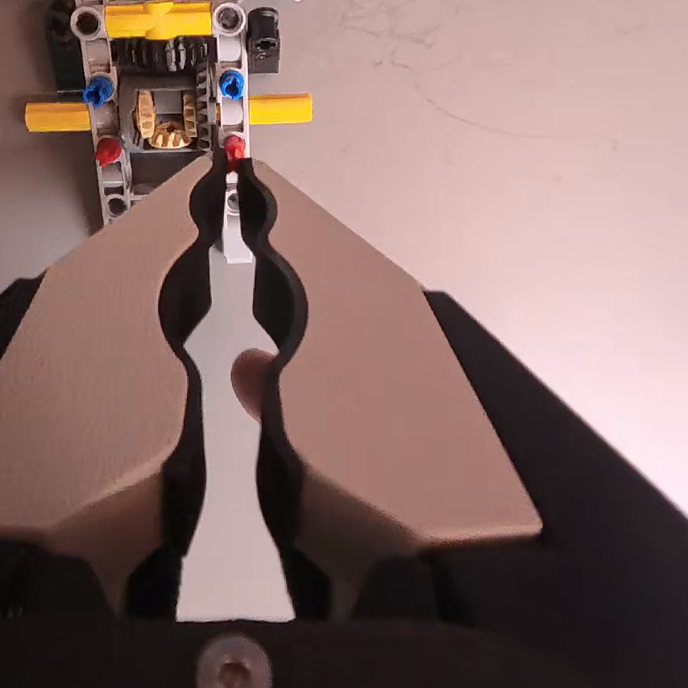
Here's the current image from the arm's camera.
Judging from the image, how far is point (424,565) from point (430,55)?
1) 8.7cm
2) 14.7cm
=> 2
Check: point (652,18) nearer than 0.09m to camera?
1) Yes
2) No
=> 2
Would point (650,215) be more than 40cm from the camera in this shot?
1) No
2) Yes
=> 1
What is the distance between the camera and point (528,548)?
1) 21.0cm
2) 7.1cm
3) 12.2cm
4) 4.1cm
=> 2
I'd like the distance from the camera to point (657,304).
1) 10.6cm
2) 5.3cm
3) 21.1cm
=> 3
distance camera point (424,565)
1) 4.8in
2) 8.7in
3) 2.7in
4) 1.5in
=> 3
